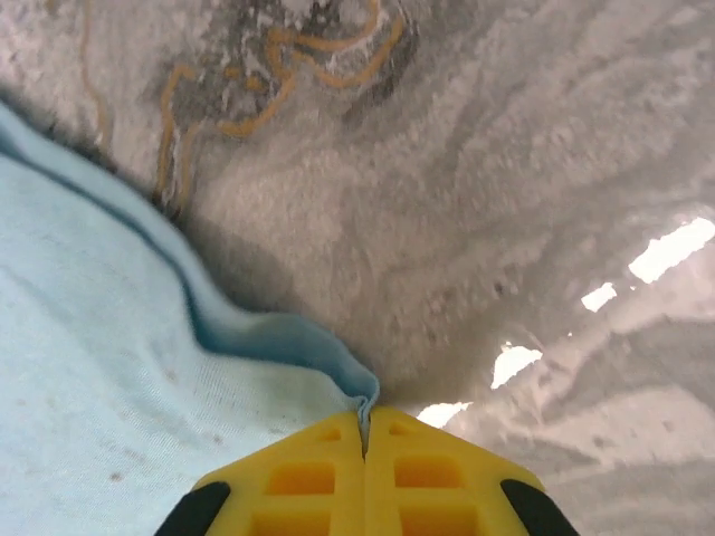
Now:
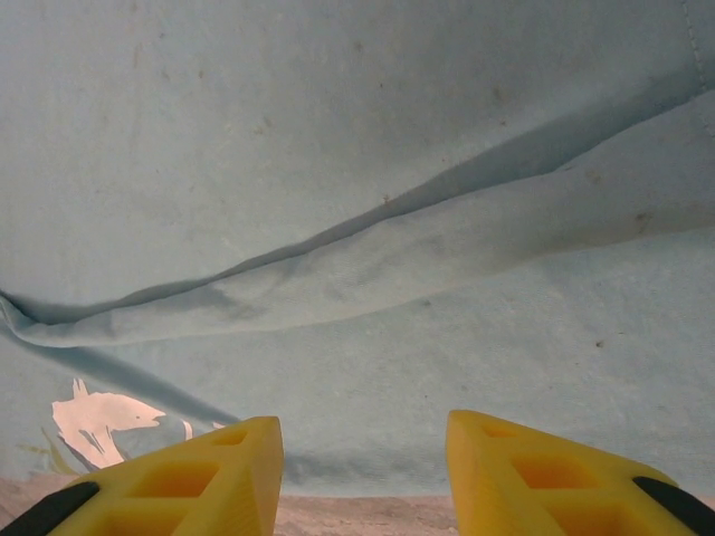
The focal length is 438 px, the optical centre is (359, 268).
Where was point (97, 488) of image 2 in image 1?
on the gripper
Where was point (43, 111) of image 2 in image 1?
out of view
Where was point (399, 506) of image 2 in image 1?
out of view
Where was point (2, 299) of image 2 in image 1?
out of view
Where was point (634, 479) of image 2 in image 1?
on the gripper
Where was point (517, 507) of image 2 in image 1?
on the gripper
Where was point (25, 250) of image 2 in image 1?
out of view
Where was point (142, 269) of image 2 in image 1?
out of view
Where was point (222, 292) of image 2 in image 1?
out of view
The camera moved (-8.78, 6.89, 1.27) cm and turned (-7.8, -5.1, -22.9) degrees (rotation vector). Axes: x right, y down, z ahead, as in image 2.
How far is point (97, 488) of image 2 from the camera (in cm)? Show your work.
Same point in image 1: it moves with the camera, so can't triangulate
Depth ≈ 6.3 cm
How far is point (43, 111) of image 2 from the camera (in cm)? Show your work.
Same point in image 1: out of view, so can't triangulate
Depth ≈ 20.2 cm
